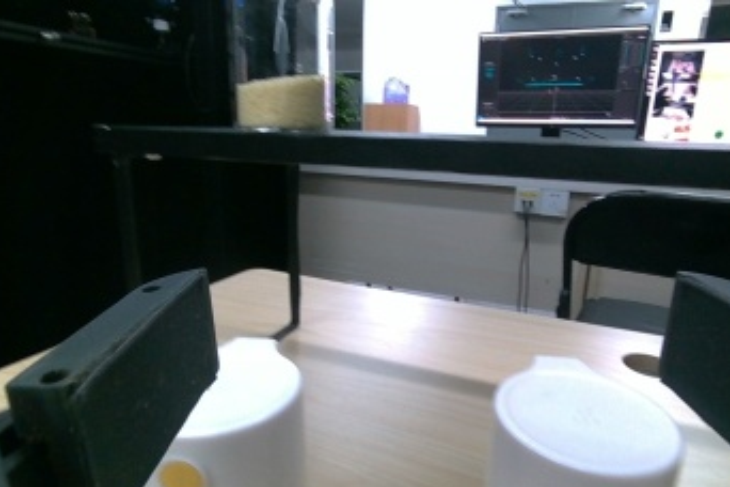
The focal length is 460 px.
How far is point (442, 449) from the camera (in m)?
0.332
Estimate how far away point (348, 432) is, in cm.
34.7
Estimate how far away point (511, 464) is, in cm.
14.7
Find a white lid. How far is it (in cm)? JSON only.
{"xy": [579, 419], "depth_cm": 15.3}
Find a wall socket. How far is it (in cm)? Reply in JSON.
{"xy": [547, 199], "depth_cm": 150.2}
